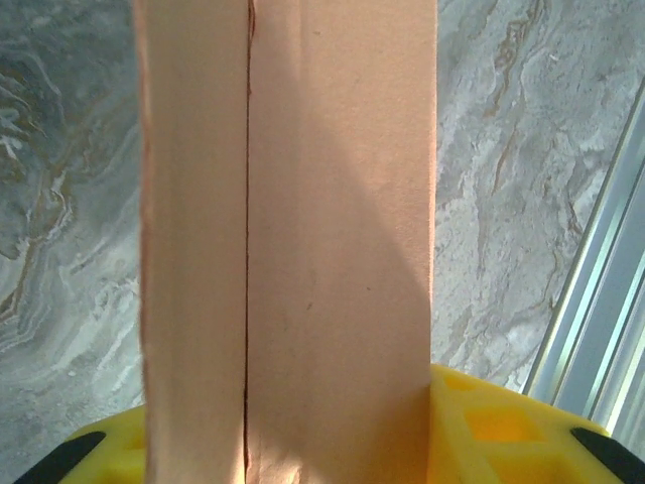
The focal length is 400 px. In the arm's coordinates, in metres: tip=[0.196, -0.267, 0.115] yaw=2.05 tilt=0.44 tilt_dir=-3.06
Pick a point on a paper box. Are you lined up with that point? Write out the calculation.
Paper box: pixel (302, 232)
Spot straight below the gripper: (333, 391)
Gap right in the picture ≈ -0.009 m
Gap up in the picture ≈ 0.037 m
Picture right, in the arm's axes = (cos(yaw), sin(yaw)) = (cos(2.05), sin(2.05)) = (-0.461, 0.887)
Picture up, in the arm's axes = (-sin(yaw), cos(yaw)) = (-0.887, -0.461)
Move = gap right × picture right + gap up × picture up = -0.009 × (-0.461, 0.887) + 0.037 × (-0.887, -0.461) = (-0.029, -0.025) m
Target = tip + move = (0.196, -0.267) + (-0.029, -0.025) = (0.167, -0.292) m
Distance to move = √((-0.029)² + (-0.025)²) = 0.038 m
Lined up (within 0.02 m)? 0.038 ≥ 0.02, so no
